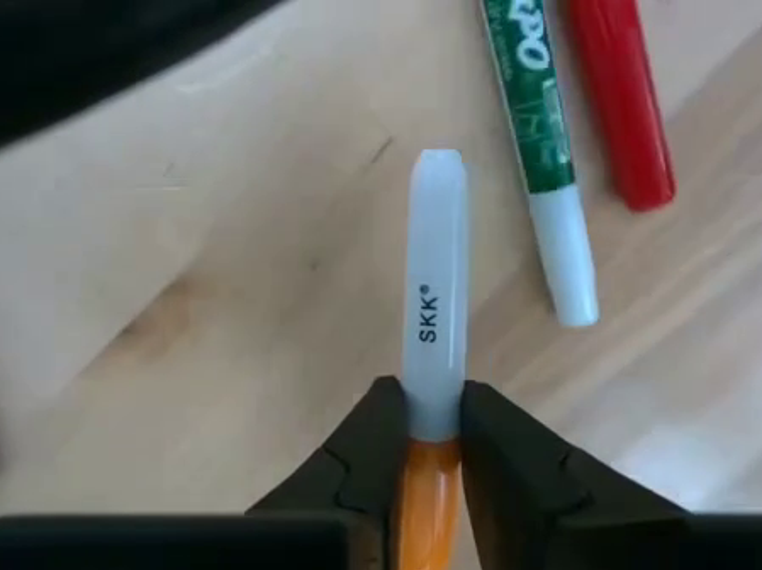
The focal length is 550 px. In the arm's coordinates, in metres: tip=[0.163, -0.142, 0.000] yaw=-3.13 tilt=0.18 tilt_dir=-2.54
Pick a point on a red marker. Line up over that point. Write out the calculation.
Red marker: at (608, 33)
Going straight down, the gripper lands at: (434, 406)
Gap right in the image ≈ 0.032 m
Gap up in the image ≈ 0.070 m
Image right, in the arm's axes = (cos(yaw), sin(yaw)) = (cos(-3.13), sin(-3.13)) = (-1.000, -0.012)
Image up, in the arm's axes = (-sin(yaw), cos(yaw)) = (0.012, -1.000)
Move = gap right · image right + gap up · image up = 0.032 · (-1.000, -0.012) + 0.070 · (0.012, -1.000) = (-0.031, -0.070) m
New position = tip + move = (0.163, -0.142) + (-0.031, -0.070) = (0.132, -0.212) m
Distance to move = √((-0.031)² + (-0.070)²) = 0.077 m
Lined up before the move (within 0.02 m)? 0.077 ≥ 0.02, so no
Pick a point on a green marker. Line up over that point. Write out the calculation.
Green marker: at (518, 27)
Going straight down, the gripper lands at: (434, 406)
Gap right in the image ≈ 0.014 m
Gap up in the image ≈ 0.069 m
Image right, in the arm's axes = (cos(yaw), sin(yaw)) = (cos(-3.13), sin(-3.13)) = (-1.000, -0.012)
Image up, in the arm's axes = (-sin(yaw), cos(yaw)) = (0.012, -1.000)
Move = gap right · image right + gap up · image up = 0.014 · (-1.000, -0.012) + 0.069 · (0.012, -1.000) = (-0.013, -0.069) m
New position = tip + move = (0.163, -0.142) + (-0.013, -0.069) = (0.150, -0.211) m
Distance to move = √((-0.013)² + (-0.069)²) = 0.070 m
Lined up before the move (within 0.02 m)? 0.070 ≥ 0.02, so no
